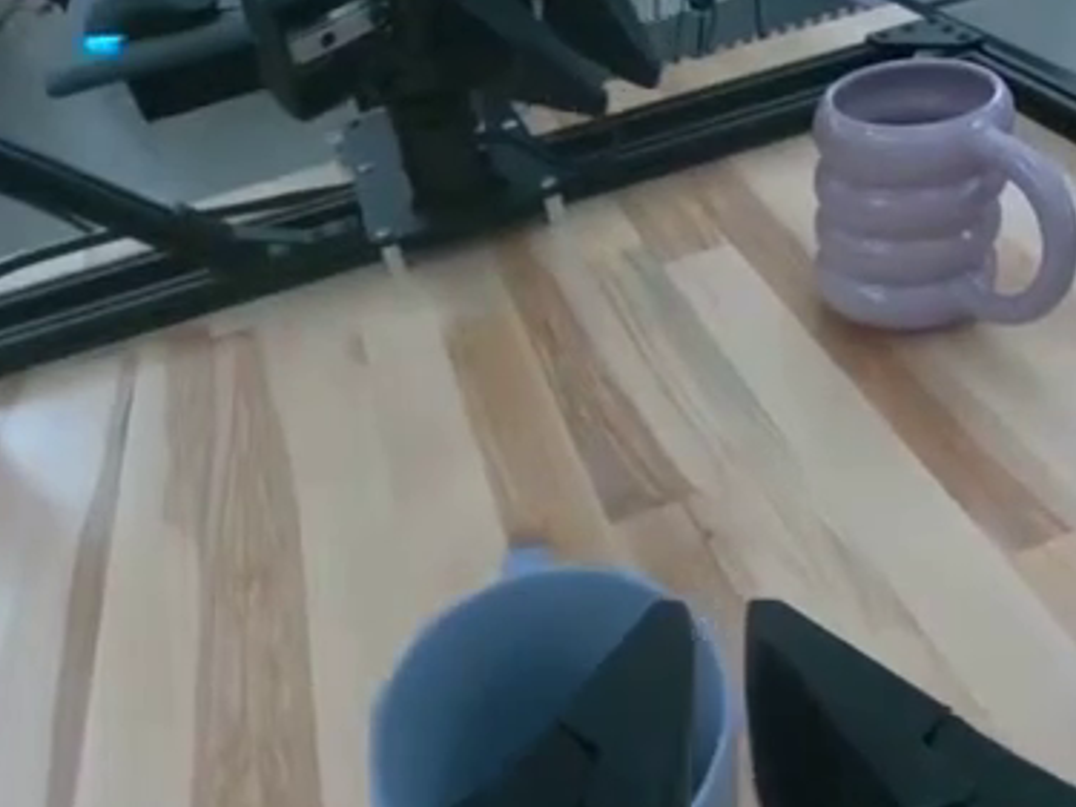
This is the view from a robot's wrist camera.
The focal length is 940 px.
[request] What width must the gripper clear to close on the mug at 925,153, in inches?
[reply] approximately 4.3 in
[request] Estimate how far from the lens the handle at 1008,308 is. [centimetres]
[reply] approximately 41.2 cm
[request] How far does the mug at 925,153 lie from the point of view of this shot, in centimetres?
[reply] approximately 38.8 cm
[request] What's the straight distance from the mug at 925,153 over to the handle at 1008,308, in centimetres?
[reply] approximately 7.9 cm
